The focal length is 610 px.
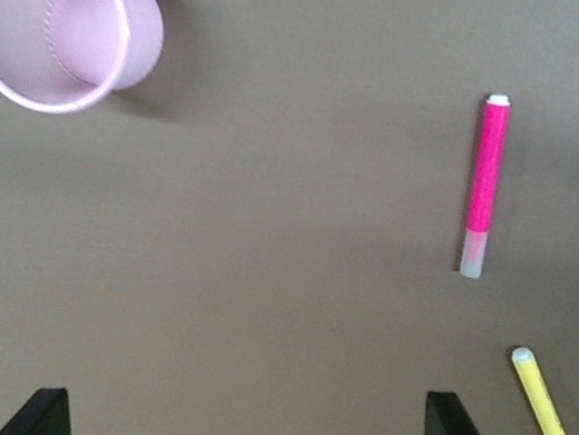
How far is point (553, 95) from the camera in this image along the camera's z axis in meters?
0.412

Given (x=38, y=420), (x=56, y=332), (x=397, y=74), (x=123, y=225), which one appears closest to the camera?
(x=38, y=420)

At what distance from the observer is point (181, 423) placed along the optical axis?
1.643ft

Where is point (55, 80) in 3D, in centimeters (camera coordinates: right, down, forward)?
(-15.2, -8.9, 38.5)

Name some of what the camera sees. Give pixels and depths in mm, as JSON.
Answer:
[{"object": "pink cup", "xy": [63, 24], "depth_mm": 405}]

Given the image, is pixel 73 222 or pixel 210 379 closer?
pixel 73 222

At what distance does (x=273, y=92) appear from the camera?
419 millimetres

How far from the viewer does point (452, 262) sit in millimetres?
452

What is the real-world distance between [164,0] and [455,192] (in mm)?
244

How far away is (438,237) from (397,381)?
12.3cm

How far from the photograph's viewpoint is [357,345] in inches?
18.68

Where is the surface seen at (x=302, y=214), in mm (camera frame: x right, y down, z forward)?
(10, -3, 445)

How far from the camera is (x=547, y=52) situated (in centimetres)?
40.4

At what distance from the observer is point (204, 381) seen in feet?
1.603

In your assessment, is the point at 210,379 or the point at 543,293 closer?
the point at 543,293

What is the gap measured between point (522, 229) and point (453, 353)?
11.0cm

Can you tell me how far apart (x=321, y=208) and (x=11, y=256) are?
241 millimetres

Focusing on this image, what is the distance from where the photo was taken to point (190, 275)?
18.18 inches
